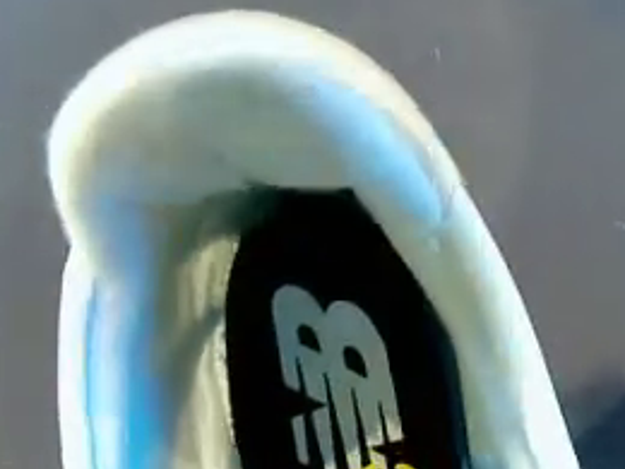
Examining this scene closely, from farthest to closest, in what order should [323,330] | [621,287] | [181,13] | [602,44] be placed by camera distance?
[181,13] > [602,44] > [621,287] > [323,330]

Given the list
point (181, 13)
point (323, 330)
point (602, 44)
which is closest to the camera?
point (323, 330)

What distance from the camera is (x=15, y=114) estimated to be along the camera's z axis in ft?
0.667

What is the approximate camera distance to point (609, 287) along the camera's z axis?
0.155 meters

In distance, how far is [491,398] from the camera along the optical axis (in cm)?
7.6

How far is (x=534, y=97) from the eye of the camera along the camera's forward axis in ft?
0.586

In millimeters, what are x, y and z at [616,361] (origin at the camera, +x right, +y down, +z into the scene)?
(103, 43, 148)

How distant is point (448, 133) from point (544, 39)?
2.58 inches

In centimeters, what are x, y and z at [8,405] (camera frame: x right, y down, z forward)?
(-12.2, 6.3, 16.6)

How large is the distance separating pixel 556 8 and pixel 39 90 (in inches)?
9.24

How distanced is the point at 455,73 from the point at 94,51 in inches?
6.20

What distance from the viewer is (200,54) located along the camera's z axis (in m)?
0.054

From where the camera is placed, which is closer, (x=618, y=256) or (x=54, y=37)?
(x=618, y=256)

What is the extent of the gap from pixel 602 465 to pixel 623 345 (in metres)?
0.043

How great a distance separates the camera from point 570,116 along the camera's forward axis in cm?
17.5

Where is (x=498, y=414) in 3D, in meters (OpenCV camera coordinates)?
(0.030, 0.029, 0.075)

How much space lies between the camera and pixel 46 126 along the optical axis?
198 millimetres

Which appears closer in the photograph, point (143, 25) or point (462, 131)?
point (462, 131)

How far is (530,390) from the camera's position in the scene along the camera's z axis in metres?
0.070

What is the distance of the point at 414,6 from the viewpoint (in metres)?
0.196

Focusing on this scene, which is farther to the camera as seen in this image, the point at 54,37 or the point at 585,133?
the point at 54,37

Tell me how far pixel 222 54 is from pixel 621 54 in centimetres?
20.0

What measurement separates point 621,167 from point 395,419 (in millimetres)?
136
